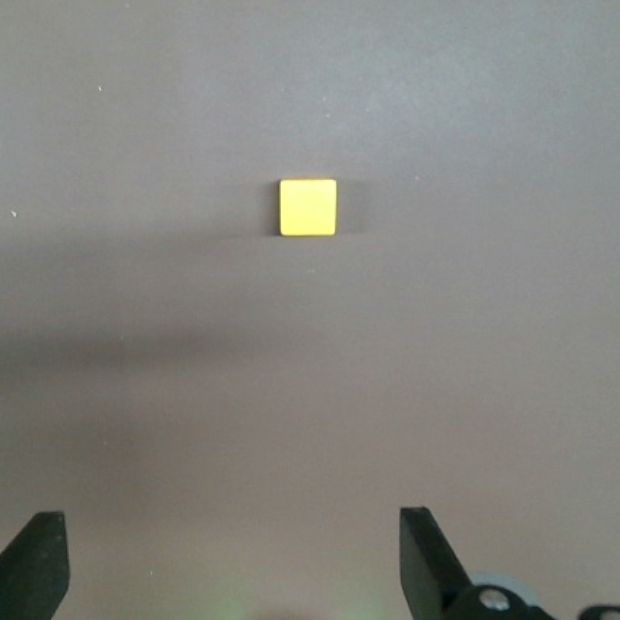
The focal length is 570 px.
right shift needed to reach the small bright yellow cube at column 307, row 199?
yes

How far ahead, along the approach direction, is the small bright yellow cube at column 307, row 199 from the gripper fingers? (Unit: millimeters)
376 millimeters forward.

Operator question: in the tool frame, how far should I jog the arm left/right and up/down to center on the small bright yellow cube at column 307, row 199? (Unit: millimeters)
48 millimeters right and 121 millimeters up.

